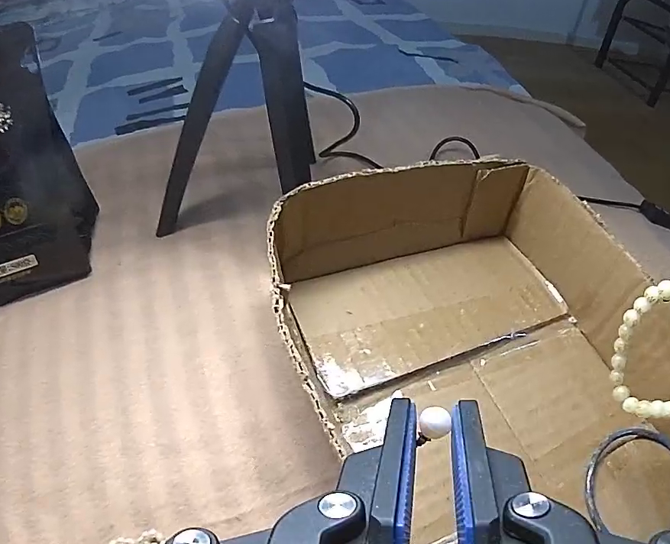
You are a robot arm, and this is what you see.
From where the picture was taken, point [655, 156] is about 109.7cm away.
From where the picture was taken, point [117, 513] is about 18.1cm away.
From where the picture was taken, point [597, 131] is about 115.1cm away.
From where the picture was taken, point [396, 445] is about 9.7cm away.
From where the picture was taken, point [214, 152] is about 36.9cm away.
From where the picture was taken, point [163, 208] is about 30.1cm away.
